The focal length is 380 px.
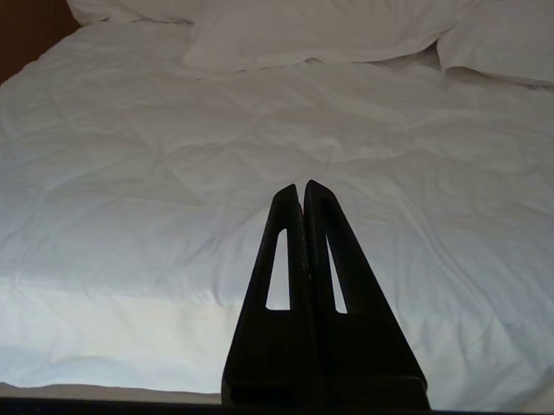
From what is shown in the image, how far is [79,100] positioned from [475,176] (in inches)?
31.77

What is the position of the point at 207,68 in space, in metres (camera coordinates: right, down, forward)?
(-0.172, -0.343, 0.930)

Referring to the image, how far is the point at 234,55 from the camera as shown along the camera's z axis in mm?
927

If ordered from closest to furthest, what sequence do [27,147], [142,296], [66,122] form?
[142,296] → [27,147] → [66,122]

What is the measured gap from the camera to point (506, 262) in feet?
1.626

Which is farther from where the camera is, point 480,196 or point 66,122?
point 66,122

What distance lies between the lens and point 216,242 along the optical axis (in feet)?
1.726

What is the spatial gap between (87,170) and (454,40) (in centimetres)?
80.5

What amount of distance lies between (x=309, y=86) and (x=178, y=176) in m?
0.393

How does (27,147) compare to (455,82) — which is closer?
(27,147)

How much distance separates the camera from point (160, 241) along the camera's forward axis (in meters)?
0.533

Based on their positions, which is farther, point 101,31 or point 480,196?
point 101,31

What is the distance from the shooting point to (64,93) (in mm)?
848

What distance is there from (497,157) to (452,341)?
35.2 cm

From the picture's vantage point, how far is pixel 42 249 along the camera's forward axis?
53.5cm

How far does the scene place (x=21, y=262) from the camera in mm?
528

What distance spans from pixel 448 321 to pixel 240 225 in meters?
0.298

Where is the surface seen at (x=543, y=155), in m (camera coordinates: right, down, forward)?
(0.459, -0.089, 0.657)

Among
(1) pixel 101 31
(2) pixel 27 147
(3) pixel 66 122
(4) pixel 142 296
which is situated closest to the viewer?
(4) pixel 142 296

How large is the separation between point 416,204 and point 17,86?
3.021 ft

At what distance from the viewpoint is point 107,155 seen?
67.4 centimetres

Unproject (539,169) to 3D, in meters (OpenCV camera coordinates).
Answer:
(0.436, -0.063, 0.632)

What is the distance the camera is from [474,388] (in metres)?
0.509
